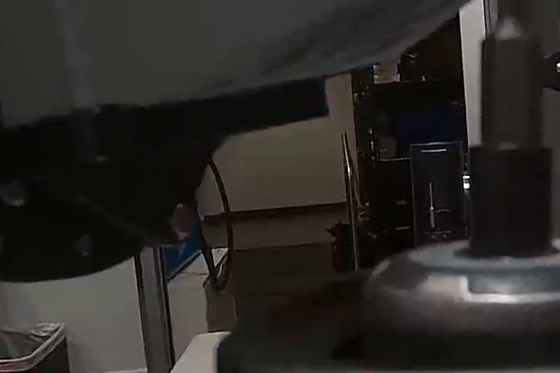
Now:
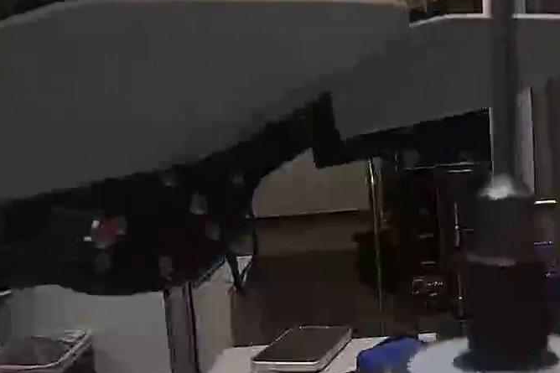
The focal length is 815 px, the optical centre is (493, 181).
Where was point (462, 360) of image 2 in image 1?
moved
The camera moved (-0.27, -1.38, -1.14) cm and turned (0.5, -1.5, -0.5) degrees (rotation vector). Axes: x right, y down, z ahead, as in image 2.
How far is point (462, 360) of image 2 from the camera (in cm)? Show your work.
In image 1: it moved, so can't triangulate
Estimated depth ≈ 9.8 cm
